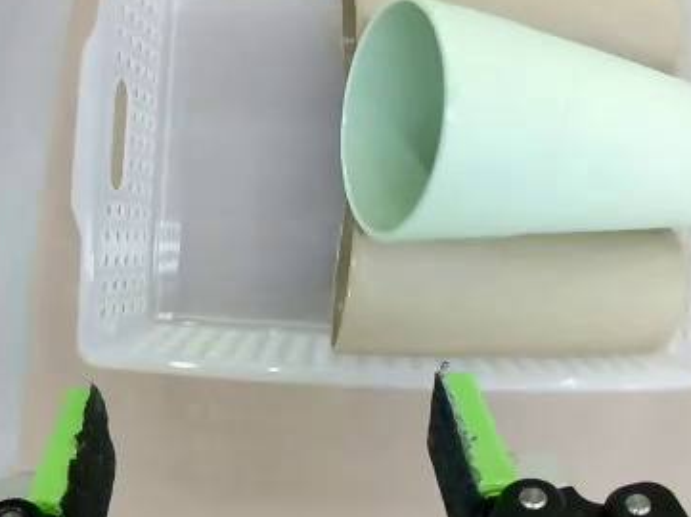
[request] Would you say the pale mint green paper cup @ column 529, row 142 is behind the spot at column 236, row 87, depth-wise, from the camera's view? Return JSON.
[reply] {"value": false}
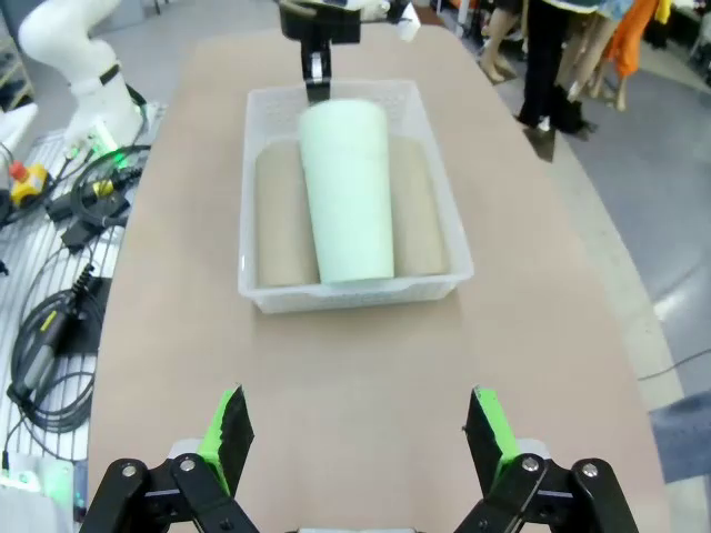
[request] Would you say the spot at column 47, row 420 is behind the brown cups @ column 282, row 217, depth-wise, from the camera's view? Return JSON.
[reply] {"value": true}
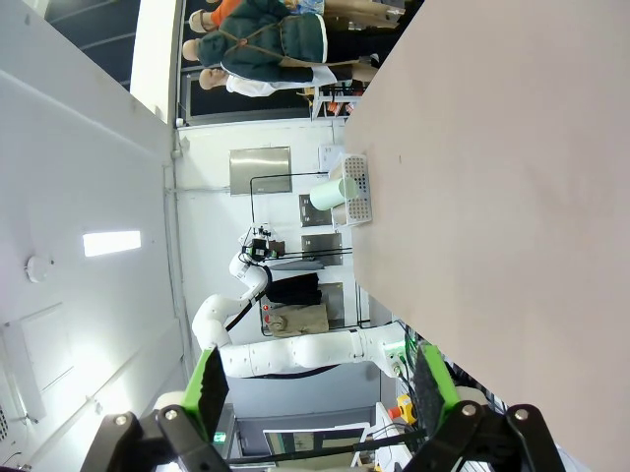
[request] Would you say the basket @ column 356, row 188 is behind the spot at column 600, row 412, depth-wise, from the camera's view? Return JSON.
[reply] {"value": true}
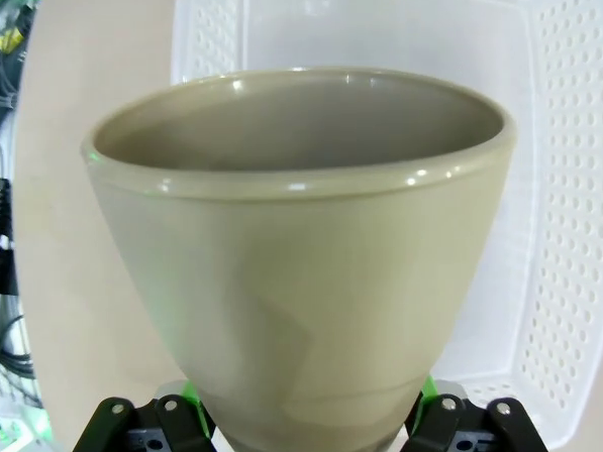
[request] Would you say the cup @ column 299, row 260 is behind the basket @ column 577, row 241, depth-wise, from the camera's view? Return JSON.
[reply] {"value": false}
